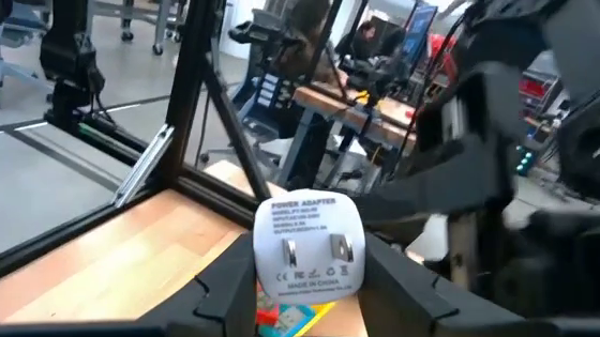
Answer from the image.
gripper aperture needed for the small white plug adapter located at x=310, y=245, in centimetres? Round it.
3cm
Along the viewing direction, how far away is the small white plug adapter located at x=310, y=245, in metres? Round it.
The camera is 0.09m from the small white plug adapter located at x=310, y=245.
